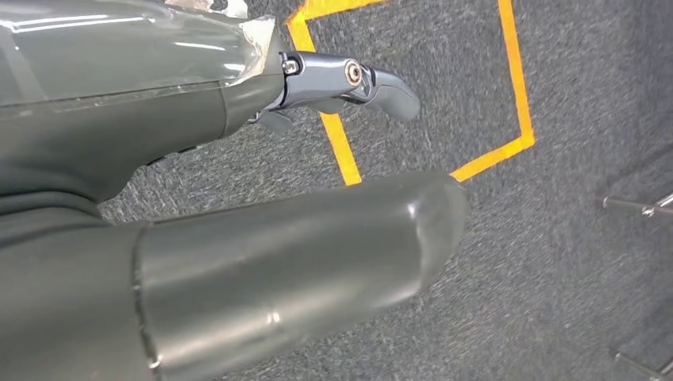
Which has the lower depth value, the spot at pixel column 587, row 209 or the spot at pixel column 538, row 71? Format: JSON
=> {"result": "spot at pixel column 538, row 71"}
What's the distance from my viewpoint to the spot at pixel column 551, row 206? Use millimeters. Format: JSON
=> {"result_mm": 1044}
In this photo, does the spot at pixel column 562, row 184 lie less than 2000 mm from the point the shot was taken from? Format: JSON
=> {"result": true}
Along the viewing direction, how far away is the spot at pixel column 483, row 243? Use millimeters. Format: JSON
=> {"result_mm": 993}
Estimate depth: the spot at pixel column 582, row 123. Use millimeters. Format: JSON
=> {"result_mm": 984}
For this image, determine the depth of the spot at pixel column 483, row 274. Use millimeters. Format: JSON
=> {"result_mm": 1032}
